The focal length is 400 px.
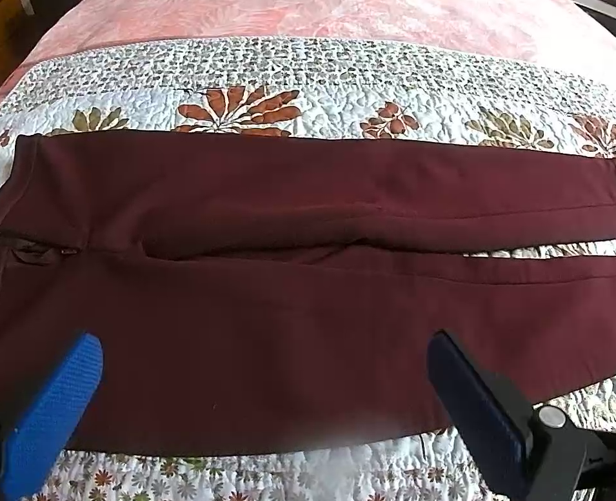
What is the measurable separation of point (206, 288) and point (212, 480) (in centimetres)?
16.0

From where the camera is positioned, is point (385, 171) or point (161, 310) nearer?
point (161, 310)

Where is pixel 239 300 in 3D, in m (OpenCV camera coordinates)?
(-0.057, 0.042, 0.327)

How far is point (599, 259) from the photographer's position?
37.4 cm

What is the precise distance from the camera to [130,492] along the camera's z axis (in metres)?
0.224

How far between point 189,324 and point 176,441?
9.8cm

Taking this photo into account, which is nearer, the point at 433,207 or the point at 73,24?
the point at 433,207

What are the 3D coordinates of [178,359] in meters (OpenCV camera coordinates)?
(-0.101, 0.088, 0.295)

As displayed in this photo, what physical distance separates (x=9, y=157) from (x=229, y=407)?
0.466 metres

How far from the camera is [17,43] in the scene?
4.990 feet

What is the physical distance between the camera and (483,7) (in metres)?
0.794

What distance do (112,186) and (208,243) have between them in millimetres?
129

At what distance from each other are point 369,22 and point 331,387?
668 mm

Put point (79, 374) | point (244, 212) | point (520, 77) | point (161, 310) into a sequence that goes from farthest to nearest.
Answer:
1. point (520, 77)
2. point (244, 212)
3. point (161, 310)
4. point (79, 374)

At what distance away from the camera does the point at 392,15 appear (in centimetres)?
70.2

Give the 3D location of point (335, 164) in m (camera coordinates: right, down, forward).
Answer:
(0.030, -0.091, 0.412)

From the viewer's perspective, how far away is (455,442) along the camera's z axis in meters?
0.273

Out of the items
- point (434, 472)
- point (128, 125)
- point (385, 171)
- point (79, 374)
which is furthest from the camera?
point (128, 125)

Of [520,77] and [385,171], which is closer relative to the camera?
[385,171]

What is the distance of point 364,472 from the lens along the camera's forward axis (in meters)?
0.258

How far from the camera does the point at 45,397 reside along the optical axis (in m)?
0.071

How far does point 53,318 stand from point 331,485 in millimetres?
272

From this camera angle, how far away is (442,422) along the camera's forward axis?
28.2cm
